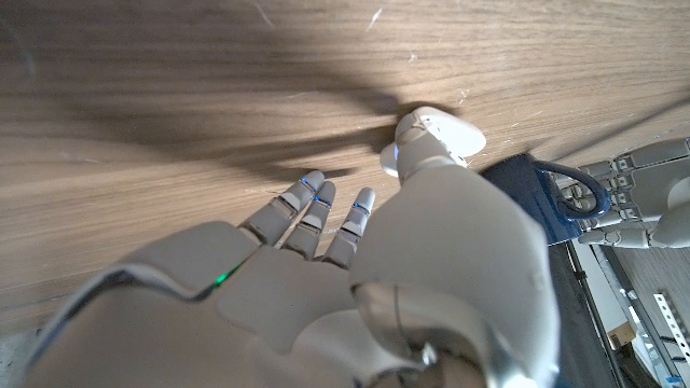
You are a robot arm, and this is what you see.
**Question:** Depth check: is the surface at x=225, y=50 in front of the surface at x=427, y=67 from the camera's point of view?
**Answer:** yes

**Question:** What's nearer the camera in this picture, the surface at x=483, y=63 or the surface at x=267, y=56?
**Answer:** the surface at x=267, y=56

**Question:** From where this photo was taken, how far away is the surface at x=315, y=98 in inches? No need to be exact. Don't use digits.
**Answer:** five inches

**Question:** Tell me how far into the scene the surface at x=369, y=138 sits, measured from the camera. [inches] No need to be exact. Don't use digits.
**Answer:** seven inches

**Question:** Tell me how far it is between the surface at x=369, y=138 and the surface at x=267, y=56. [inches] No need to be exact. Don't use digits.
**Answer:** three inches

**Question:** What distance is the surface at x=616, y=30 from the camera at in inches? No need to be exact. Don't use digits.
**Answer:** six inches

